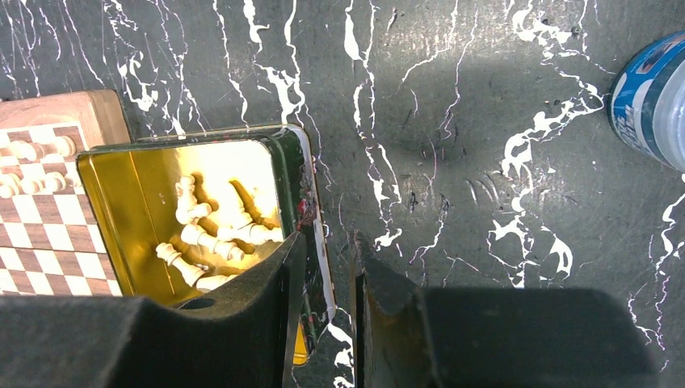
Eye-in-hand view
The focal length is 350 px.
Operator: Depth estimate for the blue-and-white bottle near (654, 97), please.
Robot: ~14.6 cm
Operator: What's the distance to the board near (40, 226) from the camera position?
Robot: ~34.4 cm
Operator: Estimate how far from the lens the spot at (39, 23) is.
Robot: ~29.3 cm
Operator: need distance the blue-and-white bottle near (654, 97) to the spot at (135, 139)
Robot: ~35.0 cm
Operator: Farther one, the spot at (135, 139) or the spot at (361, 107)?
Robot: the spot at (135, 139)
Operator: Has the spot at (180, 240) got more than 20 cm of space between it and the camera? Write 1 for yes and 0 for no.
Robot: 1
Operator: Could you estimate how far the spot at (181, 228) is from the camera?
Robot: ~31.5 cm
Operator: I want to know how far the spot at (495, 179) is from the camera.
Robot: ~22.3 cm
